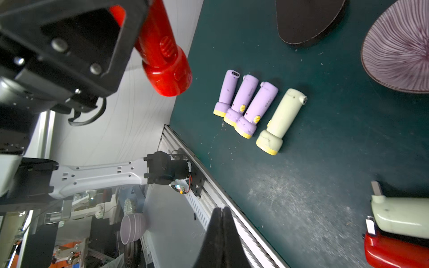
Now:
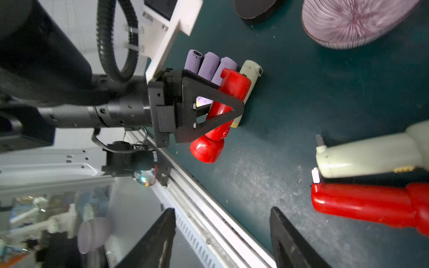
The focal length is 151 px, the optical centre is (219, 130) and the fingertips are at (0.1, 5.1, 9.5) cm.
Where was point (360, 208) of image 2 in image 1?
out of view
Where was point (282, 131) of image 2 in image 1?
[328, 166]
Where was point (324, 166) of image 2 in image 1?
[383, 219]
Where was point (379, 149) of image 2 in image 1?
out of view
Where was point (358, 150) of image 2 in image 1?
[427, 210]
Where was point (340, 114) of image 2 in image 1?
[403, 160]
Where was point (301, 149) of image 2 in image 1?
[351, 190]
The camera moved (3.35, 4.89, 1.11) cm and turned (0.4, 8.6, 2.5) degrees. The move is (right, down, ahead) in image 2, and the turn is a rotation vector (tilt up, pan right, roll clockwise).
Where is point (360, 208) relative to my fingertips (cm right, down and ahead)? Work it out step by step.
In image 1: out of view, so can't triangulate
Depth by eye ≈ 16.6 cm
Right of the camera ≈ 15.5 cm
Down from the camera ≈ 8.0 cm
From the fingertips = (right, down, depth) − fingertips = (15.5, 8.0, 16.6) − (0.1, 5.1, 9.5) = (15.4, 2.9, 7.1) cm
Between the fingers? no
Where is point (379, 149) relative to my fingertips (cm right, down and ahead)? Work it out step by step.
In image 1: out of view, so can't triangulate
Depth by eye ≈ 16.2 cm
Right of the camera = (x − centre x) × depth ÷ focal length = (379 − 219) × 16.2 ÷ 151 = 17.2 cm
Down from the camera = (y − centre y) × depth ÷ focal length = (149 − 130) × 16.2 ÷ 151 = 2.0 cm
From the fingertips = (right, down, depth) − fingertips = (17.2, 2.0, 16.2) − (0.1, 5.1, 9.5) = (17.1, -3.1, 6.7) cm
Between the fingers? no
